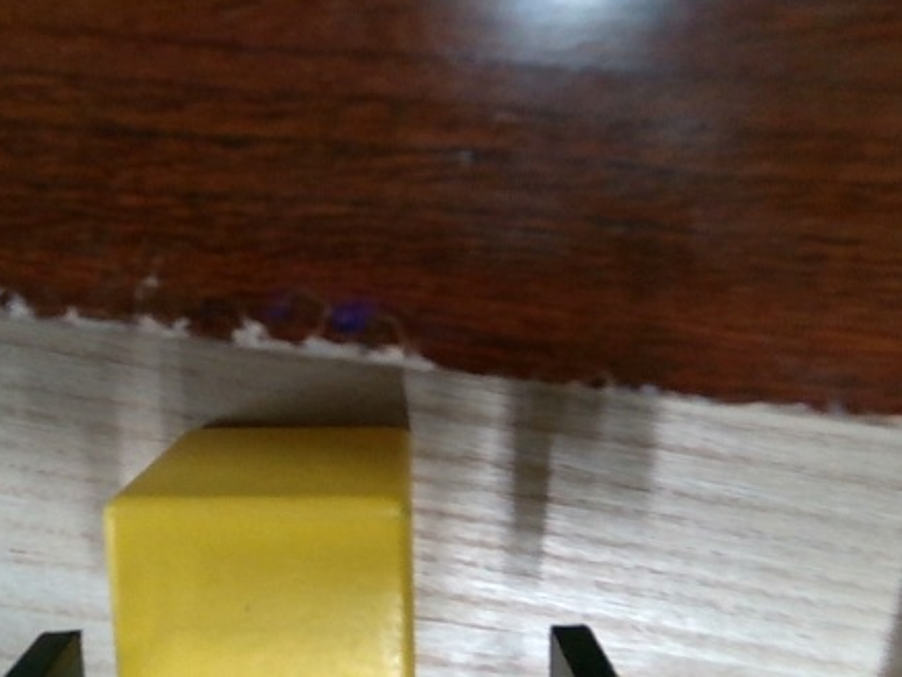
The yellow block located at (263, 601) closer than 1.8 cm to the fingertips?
no
